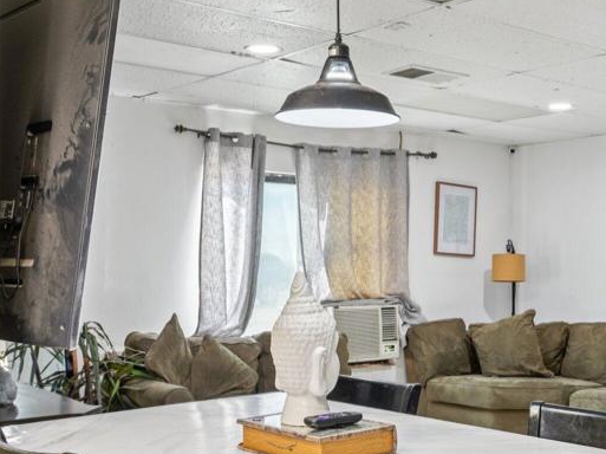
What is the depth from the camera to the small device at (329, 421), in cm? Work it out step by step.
Opposite edges: (304, 424), (362, 416)
True span across the view ≈ 13.3 cm
Apparent span = √((362 - 304)² + (424 - 416)²) = 59 px
Focal length ≈ 870 px
Depth = focal length × true span / apparent span = 870 × 13.3 / 59 = 196.1 cm
